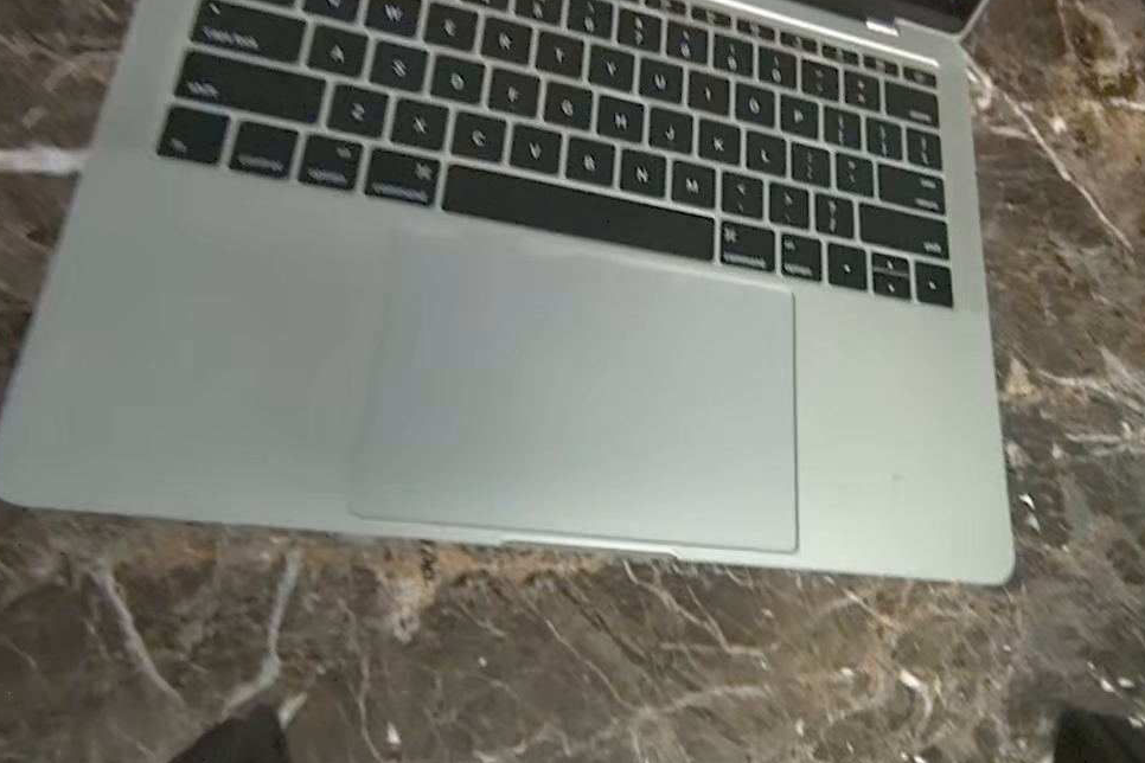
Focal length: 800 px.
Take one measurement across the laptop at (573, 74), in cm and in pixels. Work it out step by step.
Actual size: about 30.2 cm
Edges: (138, 1), (971, 142)
Apparent size = sqrt((971 - 138)^2 + (142 - 1)^2) = 845 px
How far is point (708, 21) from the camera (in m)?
0.312
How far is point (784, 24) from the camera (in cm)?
32.4
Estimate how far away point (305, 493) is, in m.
0.216
